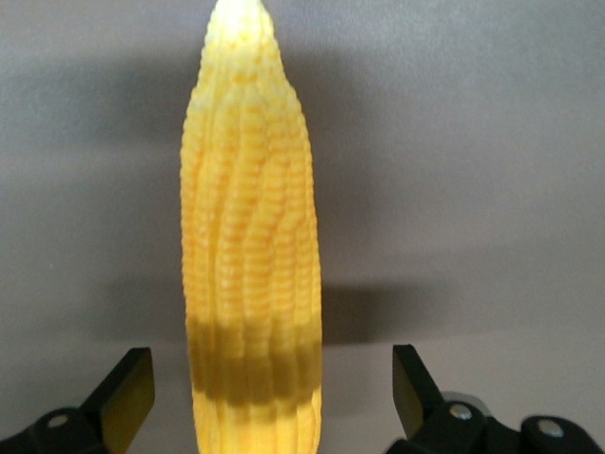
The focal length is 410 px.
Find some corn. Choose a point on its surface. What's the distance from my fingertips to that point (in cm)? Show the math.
Where the fingertips would meet: at (274, 351), depth ~ 16.4 cm
Corn: at (252, 285), depth ~ 13.0 cm
Forward = object depth - fingertip depth = 13.0 - 16.4 = -3.4 cm
Right of the fingertips ~ -0.5 cm
Down from the fingertips ~ -3.3 cm
Distance = sqrt(forward**2 + right**2 + down**2) = sqrt((-3.4)**2 + (-0.5)**2 + (-3.3)**2) = 4.8 cm
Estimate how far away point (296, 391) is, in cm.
14.4
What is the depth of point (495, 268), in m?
0.17
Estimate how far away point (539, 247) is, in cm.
16.7
